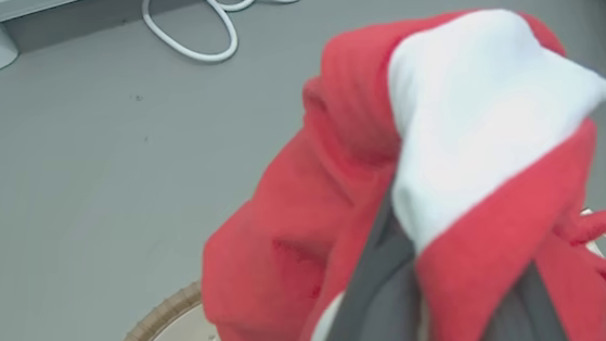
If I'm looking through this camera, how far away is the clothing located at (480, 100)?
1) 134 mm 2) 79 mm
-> 2) 79 mm
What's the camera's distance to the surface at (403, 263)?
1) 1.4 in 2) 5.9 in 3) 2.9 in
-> 3) 2.9 in
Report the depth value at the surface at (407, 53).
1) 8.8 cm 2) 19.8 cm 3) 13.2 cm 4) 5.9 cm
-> 1) 8.8 cm
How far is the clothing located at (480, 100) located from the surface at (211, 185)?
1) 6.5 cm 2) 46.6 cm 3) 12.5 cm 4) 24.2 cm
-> 2) 46.6 cm
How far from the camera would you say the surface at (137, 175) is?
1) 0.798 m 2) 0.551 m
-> 2) 0.551 m
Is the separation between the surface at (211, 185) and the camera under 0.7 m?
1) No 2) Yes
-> 2) Yes
